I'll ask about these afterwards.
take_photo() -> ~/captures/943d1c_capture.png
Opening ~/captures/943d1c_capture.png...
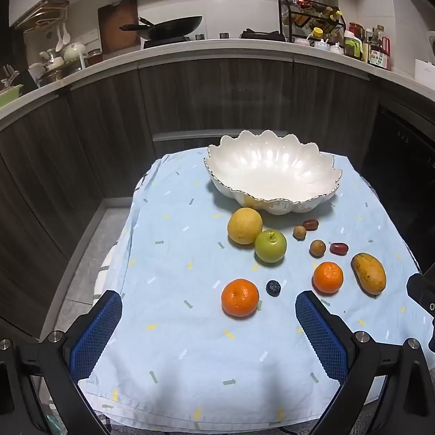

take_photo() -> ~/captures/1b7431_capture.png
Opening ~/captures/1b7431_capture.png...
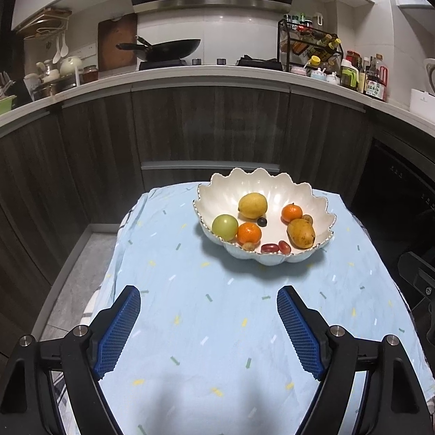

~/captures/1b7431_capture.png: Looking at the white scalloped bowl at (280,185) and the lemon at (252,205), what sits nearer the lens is the lemon.
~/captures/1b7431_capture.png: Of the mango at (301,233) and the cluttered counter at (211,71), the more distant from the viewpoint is the cluttered counter.
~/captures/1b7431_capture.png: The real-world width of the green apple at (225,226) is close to 4.7 centimeters.
